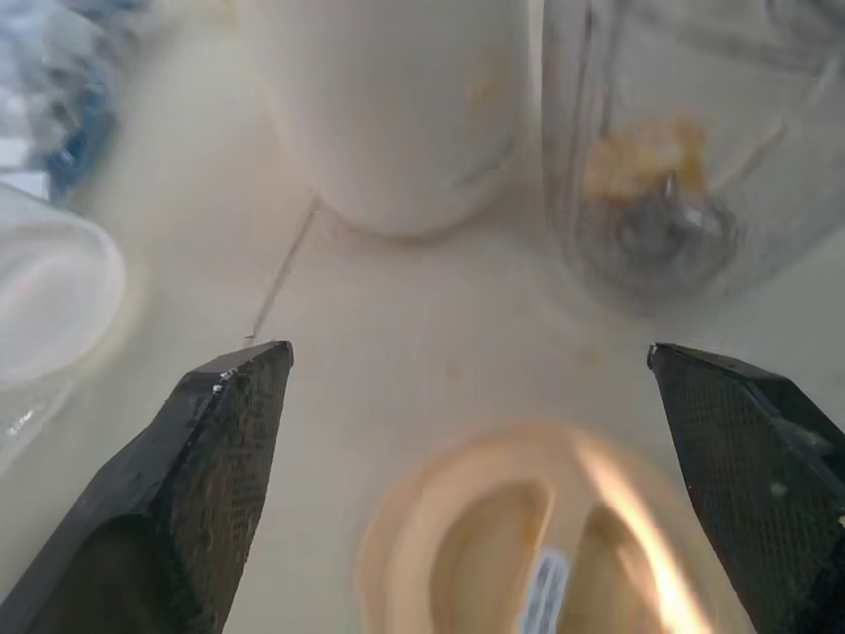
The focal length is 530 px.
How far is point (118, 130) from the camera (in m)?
0.325
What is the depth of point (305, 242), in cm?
27.6
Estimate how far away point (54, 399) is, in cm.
25.5
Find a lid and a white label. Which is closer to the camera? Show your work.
Lid: at (62, 270), depth ~ 27.8 cm
White label: at (547, 588), depth ~ 17.8 cm
Depths: 17.8 < 27.8
Closer to the camera: white label
